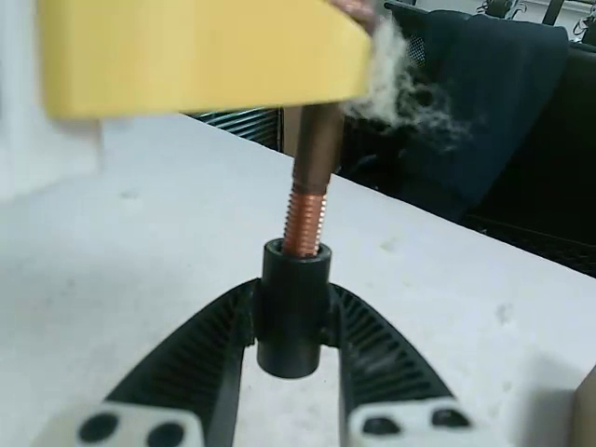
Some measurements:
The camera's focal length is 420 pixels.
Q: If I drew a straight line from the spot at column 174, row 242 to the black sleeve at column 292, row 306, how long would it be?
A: roughly 23.6 cm
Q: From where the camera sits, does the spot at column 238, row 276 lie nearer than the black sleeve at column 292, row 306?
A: no
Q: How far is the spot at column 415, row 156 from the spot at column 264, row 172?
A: roughly 15.4 cm
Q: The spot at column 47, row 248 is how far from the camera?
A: roughly 31.0 cm
